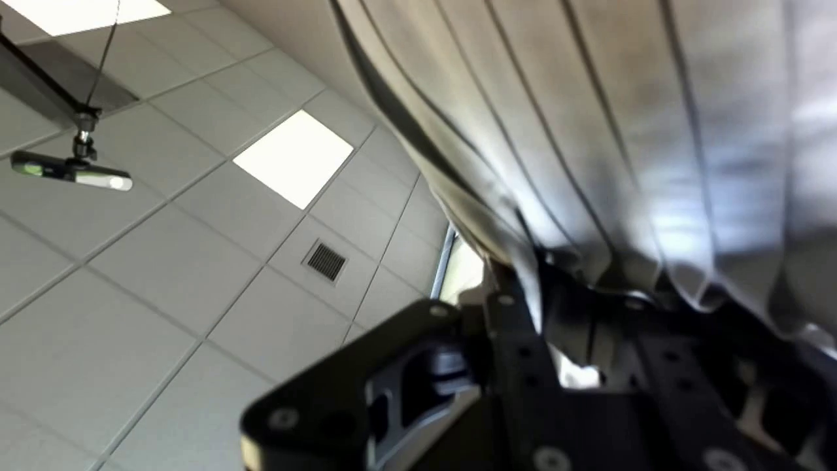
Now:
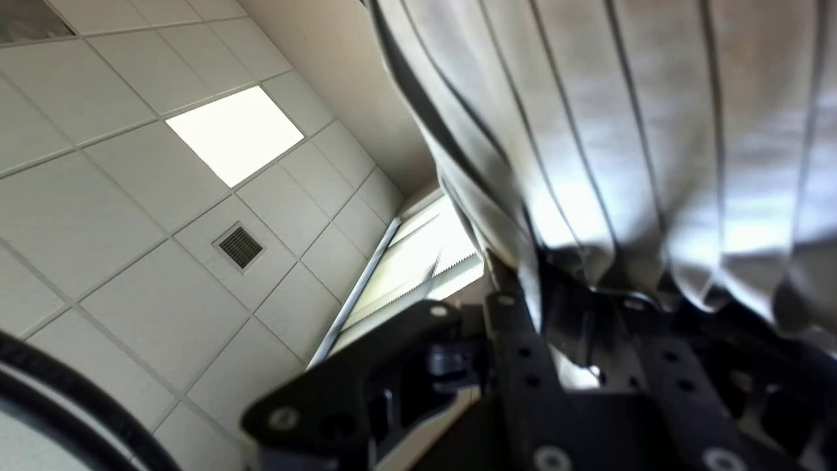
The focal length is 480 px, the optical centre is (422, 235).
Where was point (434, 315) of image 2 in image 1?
on the gripper
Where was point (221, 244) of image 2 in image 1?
[309, 263]
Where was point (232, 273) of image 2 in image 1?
[325, 287]
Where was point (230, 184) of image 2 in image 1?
[301, 207]
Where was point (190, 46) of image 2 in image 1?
[235, 87]
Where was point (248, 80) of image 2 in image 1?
[291, 107]
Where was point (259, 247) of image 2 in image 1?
[342, 259]
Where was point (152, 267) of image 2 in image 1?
[257, 295]
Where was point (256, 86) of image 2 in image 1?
[300, 110]
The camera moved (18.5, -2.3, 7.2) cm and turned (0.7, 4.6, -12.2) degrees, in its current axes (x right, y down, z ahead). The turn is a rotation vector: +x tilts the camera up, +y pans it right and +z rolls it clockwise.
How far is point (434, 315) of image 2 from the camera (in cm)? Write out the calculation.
In image 1: it moves with the camera, so can't triangulate
Depth by eye ≈ 11.8 cm
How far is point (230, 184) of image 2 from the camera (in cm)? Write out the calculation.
In image 1: (301, 207)
Lens distortion: small
Corrected for the turn = (301, 207) rotated by (-0.7, -4.6, 12.2) degrees = (268, 183)
Shift in x = 268 − 230 = 38 px
Pixels from centre = 268 − 422 = -154 px
Depth = (focal length × move right − pixels from centre × move ahead) / shift = (480 × 18.5 − (-154) × 7.2) / 38 = (8880 − (-1108.8)) / 38 = 9988.8 / 38 = 262.9 cm
